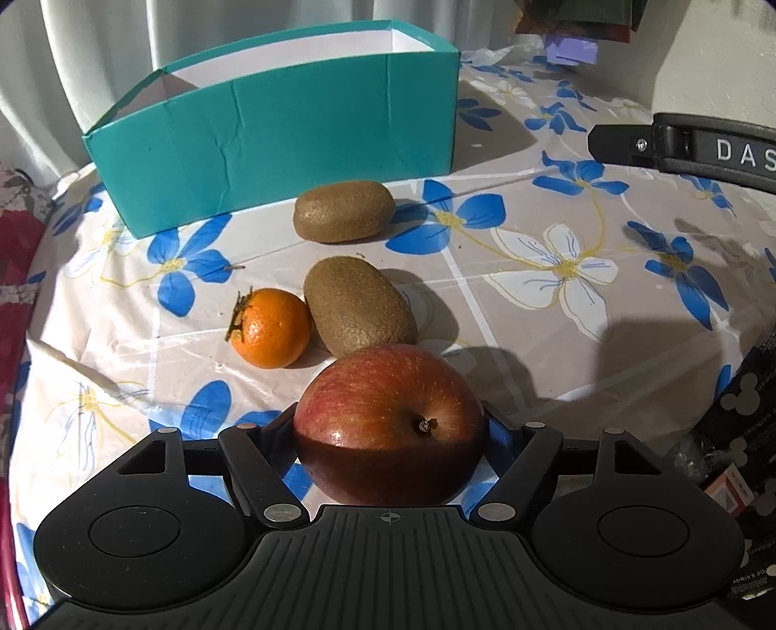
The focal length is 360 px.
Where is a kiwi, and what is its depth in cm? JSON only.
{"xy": [357, 309], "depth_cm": 16.5}
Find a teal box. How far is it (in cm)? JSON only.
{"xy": [265, 119], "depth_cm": 21.1}
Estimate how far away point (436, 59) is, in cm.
20.2
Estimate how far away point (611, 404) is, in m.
0.169
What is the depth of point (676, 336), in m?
0.191
